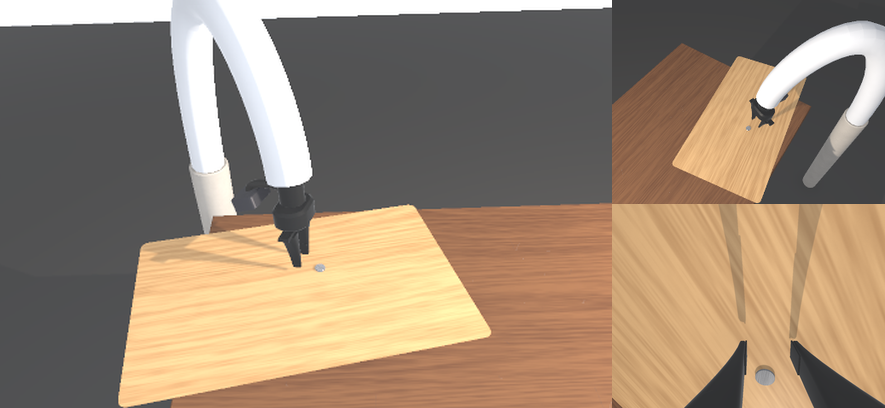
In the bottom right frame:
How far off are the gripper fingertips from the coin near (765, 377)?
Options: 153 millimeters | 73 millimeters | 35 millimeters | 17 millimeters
35 millimeters
